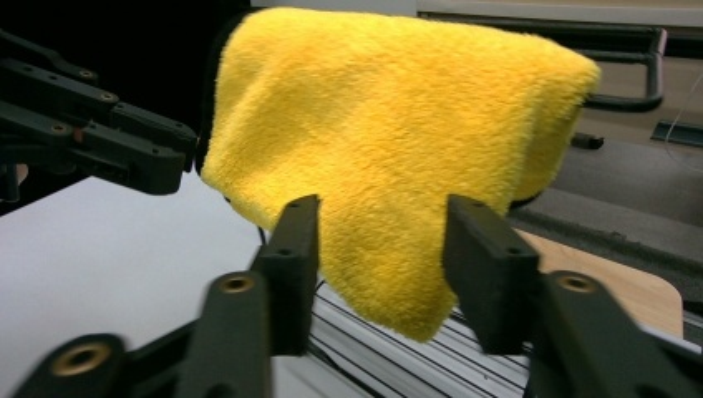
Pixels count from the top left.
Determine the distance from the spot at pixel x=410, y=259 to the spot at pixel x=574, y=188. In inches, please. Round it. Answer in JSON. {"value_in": 66}
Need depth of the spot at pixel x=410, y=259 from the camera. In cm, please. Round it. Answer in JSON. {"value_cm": 13}
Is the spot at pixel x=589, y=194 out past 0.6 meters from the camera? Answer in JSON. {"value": true}
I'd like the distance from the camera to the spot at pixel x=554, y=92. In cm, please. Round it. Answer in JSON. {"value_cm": 12}
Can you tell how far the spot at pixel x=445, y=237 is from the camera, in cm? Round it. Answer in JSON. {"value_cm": 10}
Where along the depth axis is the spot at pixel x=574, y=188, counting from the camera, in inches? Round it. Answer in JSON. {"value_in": 60}
